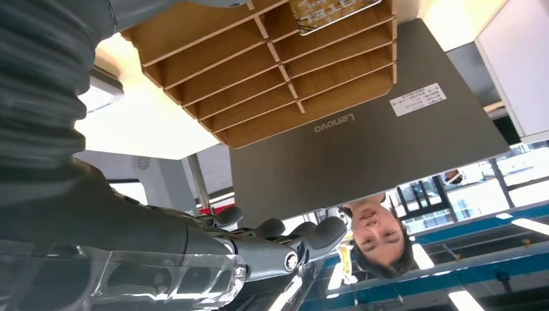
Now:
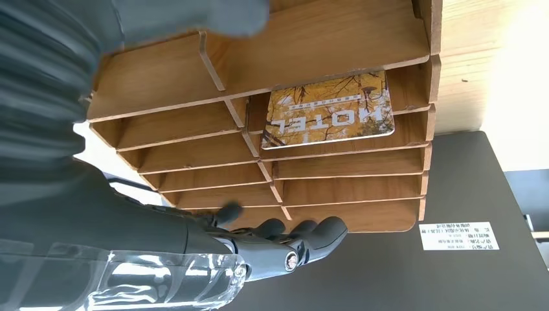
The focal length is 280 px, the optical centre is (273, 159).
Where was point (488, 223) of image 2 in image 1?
[436, 84]
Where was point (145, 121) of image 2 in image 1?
[180, 58]
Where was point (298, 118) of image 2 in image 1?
[318, 11]
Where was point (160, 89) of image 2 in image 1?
[198, 22]
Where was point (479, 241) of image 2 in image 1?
[433, 98]
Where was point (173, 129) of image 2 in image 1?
[209, 56]
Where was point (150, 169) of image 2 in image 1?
[191, 99]
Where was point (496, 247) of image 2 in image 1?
[445, 97]
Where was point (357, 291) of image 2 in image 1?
[358, 159]
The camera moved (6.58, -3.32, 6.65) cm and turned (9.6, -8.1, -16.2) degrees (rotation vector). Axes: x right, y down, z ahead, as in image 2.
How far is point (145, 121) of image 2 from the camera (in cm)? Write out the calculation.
Same point in image 1: (180, 58)
Lens distortion: small
Without the rotation = (180, 58) rotated by (-9.6, 8.1, 16.2) degrees = (248, 95)
Disparity in x = 248 - 145 = 103 px
Pixels from centre = 248 - 273 = -25 px
Depth = (focal length · move right - pixels from centre · move ahead) / disparity = (280 · 6.58 - (-25) · 6.65) / 103 = (1842.4 - (-166.25)) / 103 = 2008.65 / 103 = 19.5 cm
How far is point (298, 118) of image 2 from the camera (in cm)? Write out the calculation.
Same point in image 1: (318, 11)
Lens distortion: small
Without the rotation = (318, 11) rotated by (-9.6, 8.1, 16.2) degrees = (388, 84)
Disparity in x = 388 - 298 = 90 px
Pixels from centre = 388 - 273 = 115 px
Depth = (focal length · move right - pixels from centre · move ahead) / disparity = (280 · 6.58 - 115 · 6.65) / 90 = (1842.4 - 764.75) / 90 = 1077.65 / 90 = 12.0 cm
